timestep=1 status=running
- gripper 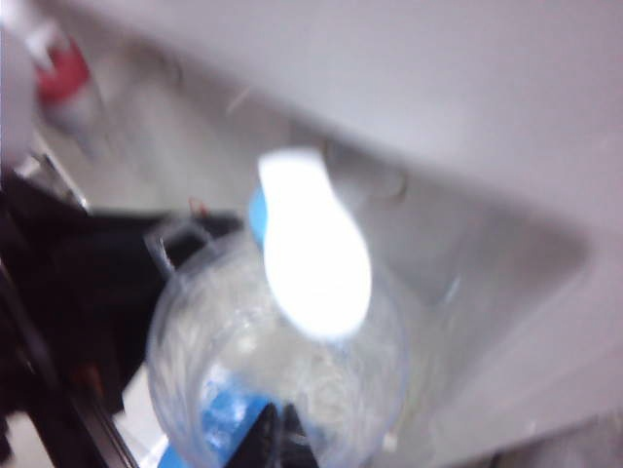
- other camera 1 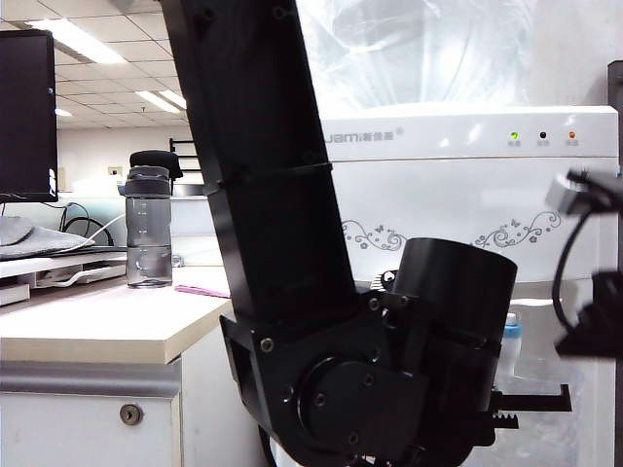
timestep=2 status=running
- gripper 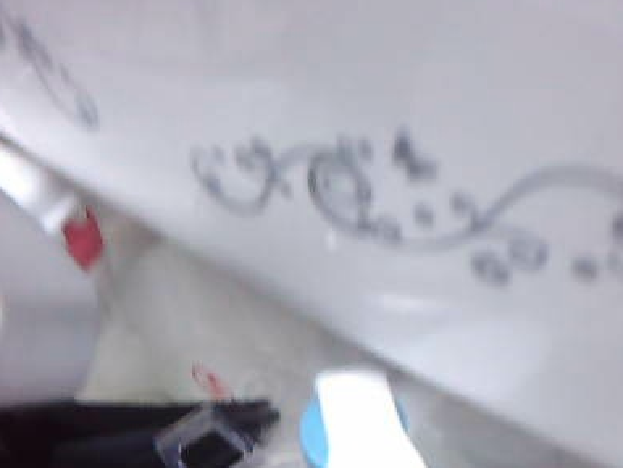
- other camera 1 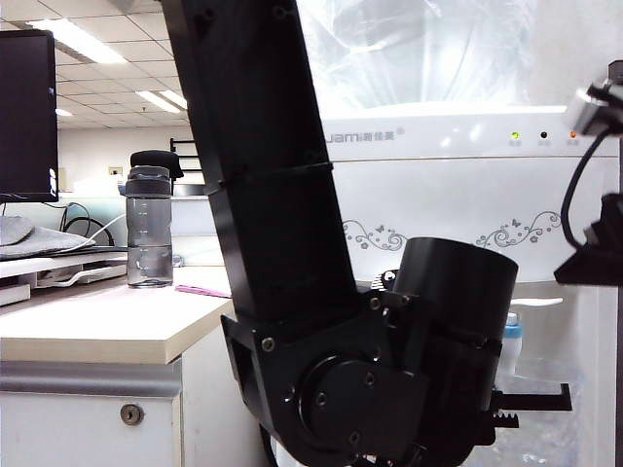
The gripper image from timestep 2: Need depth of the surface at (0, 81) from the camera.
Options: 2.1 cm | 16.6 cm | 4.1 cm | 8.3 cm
16.6 cm
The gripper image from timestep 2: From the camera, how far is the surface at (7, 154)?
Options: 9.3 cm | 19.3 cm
19.3 cm
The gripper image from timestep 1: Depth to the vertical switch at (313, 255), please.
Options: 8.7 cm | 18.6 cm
8.7 cm
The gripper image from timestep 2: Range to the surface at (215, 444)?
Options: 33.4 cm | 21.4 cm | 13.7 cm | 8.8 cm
21.4 cm
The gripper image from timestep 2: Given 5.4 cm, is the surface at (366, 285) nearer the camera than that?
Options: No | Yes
No
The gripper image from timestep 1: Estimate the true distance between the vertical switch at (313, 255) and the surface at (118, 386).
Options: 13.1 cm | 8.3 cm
8.3 cm
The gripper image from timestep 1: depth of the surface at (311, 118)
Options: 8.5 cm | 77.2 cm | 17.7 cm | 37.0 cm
8.5 cm
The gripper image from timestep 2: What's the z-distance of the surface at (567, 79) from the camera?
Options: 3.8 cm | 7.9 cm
7.9 cm
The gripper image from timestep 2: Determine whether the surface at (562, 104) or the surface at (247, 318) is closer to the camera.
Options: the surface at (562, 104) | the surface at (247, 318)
the surface at (562, 104)
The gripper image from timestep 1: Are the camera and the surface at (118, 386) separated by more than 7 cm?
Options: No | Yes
Yes
